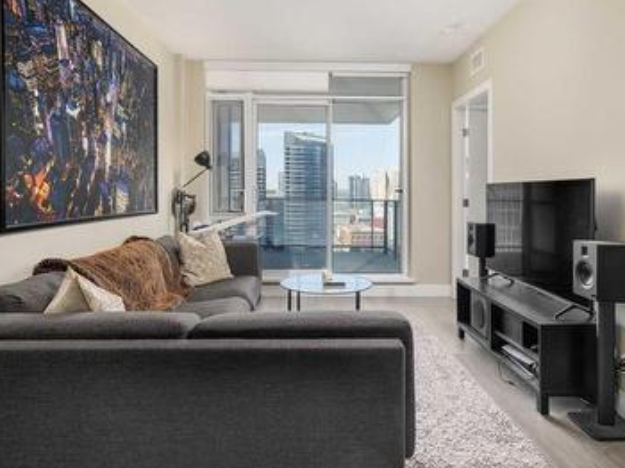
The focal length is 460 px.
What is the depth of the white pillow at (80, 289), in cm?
186.2
